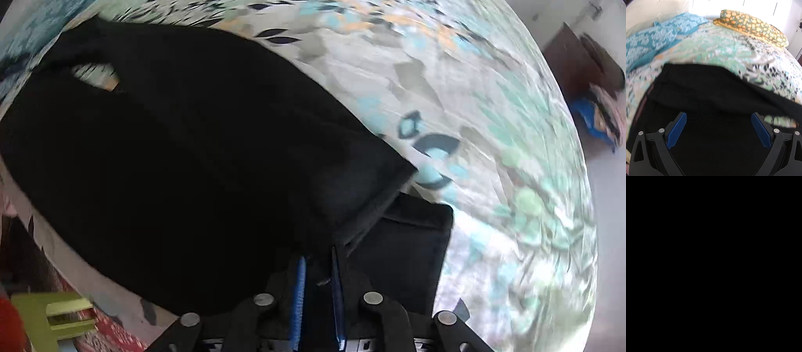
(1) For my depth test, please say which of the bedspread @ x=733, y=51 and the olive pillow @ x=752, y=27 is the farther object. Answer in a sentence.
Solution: Of the bedspread @ x=733, y=51 and the olive pillow @ x=752, y=27, the more remote from the camera is the olive pillow.
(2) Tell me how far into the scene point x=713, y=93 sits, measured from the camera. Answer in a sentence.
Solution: The range from the camera to point x=713, y=93 is 0.221 metres.
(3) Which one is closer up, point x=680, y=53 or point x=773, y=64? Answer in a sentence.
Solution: From the camera's viewpoint, the closer of point x=680, y=53 and point x=773, y=64 is point x=680, y=53.
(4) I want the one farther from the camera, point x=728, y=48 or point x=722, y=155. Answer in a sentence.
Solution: Of point x=728, y=48 and point x=722, y=155, the camera is farther from point x=728, y=48.
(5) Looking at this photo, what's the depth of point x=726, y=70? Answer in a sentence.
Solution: Point x=726, y=70 is at a depth of 0.313 metres.
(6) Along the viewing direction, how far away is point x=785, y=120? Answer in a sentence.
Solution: Seen from the camera, point x=785, y=120 lies at a depth of 0.205 metres.
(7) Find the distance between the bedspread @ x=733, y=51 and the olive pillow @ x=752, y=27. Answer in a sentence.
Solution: The real-world distance between the bedspread @ x=733, y=51 and the olive pillow @ x=752, y=27 is approximately 0.607 metres.
